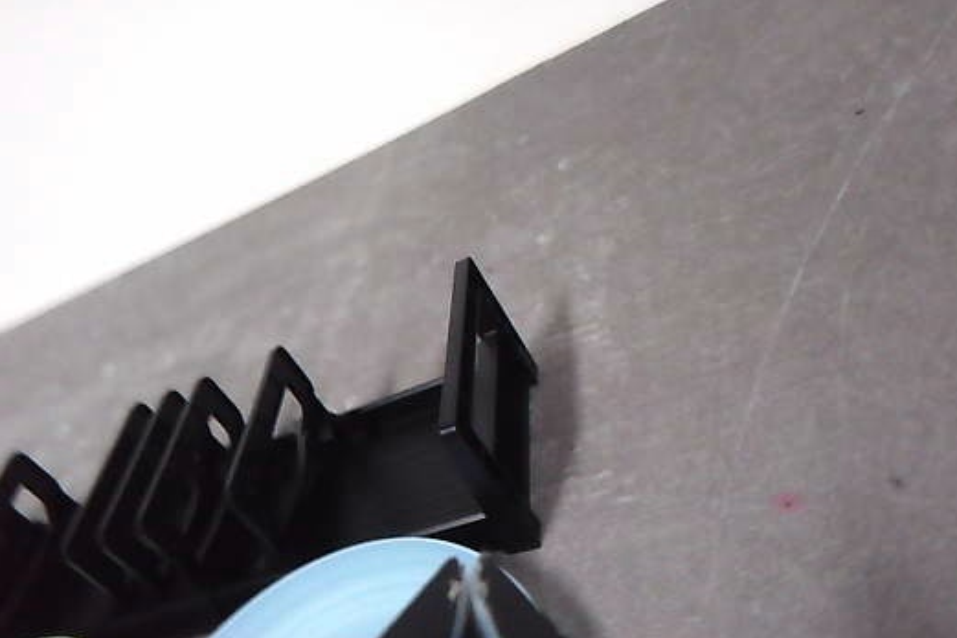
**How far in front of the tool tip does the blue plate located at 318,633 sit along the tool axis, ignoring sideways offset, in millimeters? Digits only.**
203

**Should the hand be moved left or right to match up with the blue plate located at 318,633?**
left

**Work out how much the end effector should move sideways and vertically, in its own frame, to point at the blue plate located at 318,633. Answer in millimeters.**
69 to the left; 157 down

